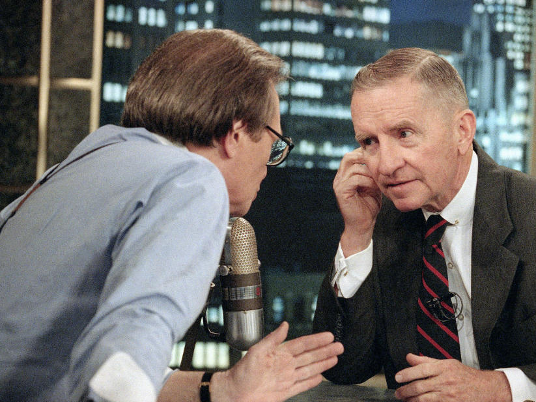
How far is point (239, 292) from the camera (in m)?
2.54
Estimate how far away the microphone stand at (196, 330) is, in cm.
258.8
